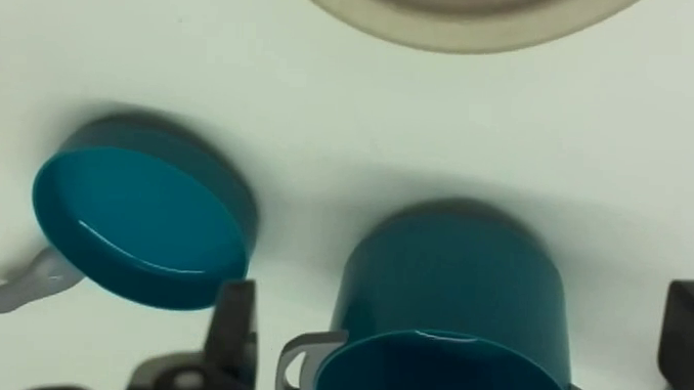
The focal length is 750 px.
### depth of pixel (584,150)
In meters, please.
0.325 m

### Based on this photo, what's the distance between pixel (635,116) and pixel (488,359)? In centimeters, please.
15.4 cm

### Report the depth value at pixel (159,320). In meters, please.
0.471 m

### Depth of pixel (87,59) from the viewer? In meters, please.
0.339 m

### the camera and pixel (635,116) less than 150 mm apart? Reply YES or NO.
NO

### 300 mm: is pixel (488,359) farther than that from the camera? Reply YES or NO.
YES

